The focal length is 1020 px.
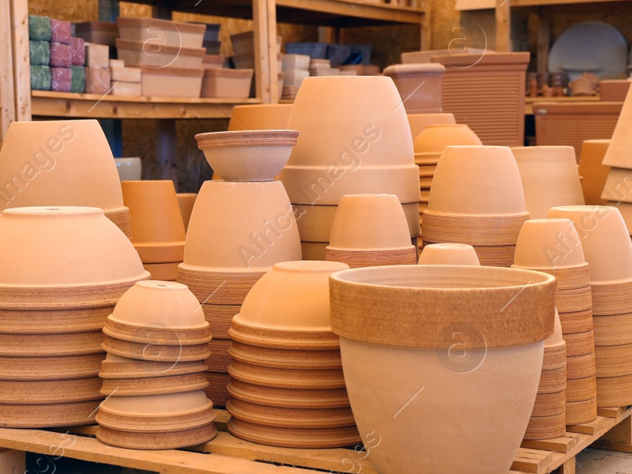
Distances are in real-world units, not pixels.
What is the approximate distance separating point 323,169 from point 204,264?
493mm

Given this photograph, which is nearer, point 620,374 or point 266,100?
point 620,374

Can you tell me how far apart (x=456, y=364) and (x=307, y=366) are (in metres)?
0.46

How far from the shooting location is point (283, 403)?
255cm

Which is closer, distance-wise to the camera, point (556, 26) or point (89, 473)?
point (89, 473)

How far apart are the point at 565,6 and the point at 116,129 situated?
4.22 m

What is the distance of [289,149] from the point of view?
9.58ft

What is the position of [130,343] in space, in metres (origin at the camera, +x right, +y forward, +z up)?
(-0.46, 2.54, -0.26)

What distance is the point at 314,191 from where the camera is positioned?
3.15 metres

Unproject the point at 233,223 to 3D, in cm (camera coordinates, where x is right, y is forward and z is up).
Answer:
(-23, 288, 4)

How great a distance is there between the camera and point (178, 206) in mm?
3452

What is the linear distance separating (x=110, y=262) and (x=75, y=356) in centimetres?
27

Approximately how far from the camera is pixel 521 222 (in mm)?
3158

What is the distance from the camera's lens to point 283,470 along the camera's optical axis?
241 cm

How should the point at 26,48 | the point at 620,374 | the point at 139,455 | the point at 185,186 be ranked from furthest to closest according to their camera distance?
the point at 185,186 → the point at 26,48 → the point at 620,374 → the point at 139,455

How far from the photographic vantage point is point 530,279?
2420 mm

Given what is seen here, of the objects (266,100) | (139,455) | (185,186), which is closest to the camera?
(139,455)

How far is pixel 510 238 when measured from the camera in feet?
10.2

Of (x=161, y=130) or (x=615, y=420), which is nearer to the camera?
(x=615, y=420)

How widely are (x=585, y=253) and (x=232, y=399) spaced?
3.65 feet

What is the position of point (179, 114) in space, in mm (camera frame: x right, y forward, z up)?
(-898, 6697, 810)

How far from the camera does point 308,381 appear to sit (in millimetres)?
2536

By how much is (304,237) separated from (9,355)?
974mm
